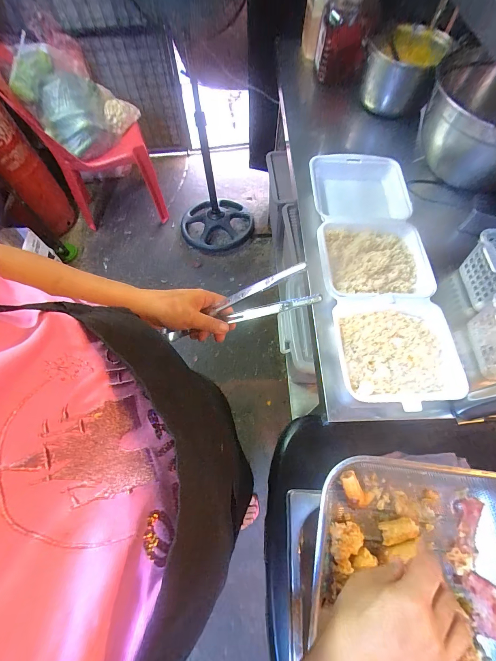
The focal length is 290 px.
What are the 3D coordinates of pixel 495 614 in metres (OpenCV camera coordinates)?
(0.287, 0.330, 0.336)

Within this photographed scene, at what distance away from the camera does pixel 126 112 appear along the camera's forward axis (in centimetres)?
129.9

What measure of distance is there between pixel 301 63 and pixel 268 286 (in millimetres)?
967

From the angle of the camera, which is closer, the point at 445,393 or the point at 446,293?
the point at 445,393

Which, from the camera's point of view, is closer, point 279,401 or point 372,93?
point 372,93

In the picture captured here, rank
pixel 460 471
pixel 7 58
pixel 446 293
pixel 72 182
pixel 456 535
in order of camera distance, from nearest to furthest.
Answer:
pixel 460 471 < pixel 456 535 < pixel 446 293 < pixel 7 58 < pixel 72 182

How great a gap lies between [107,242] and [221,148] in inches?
35.96

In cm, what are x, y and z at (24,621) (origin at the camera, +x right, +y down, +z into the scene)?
(-9.9, 12.8, 12.7)

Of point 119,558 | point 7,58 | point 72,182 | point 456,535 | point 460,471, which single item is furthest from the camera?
point 72,182

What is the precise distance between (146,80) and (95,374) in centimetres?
198.8

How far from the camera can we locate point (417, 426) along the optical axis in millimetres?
473

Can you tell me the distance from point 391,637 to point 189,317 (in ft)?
1.169

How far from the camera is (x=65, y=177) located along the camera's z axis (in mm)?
1451

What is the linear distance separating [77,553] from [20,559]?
0.026 m

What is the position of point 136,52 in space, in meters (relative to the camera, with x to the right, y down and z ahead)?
(-0.537, -1.341, 1.391)

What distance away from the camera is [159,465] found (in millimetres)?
203

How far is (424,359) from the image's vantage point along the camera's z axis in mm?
448

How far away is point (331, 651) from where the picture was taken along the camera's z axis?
9.11 inches

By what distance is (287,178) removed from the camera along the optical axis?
1170mm

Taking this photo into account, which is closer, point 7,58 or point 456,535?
point 456,535

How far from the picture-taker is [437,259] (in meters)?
0.610

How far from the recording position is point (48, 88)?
1221 millimetres

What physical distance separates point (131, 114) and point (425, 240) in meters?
1.432
